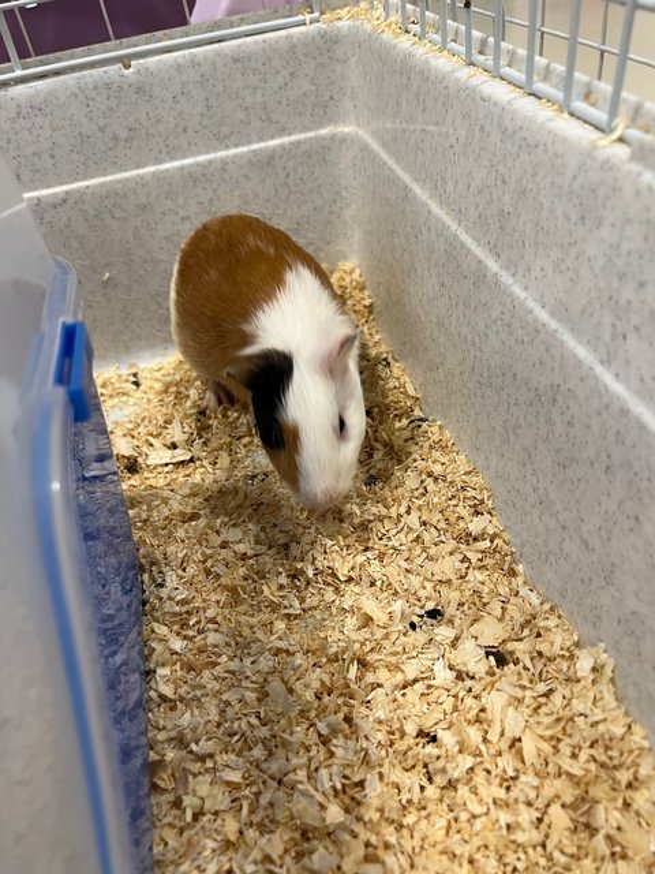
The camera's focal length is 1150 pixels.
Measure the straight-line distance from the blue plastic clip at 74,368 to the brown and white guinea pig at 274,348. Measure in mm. 167 mm.
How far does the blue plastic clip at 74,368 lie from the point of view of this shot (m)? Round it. 0.47 m.
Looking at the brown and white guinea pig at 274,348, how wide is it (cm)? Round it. 8 cm.
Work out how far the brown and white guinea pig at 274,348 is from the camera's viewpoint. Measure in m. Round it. 0.62 m.
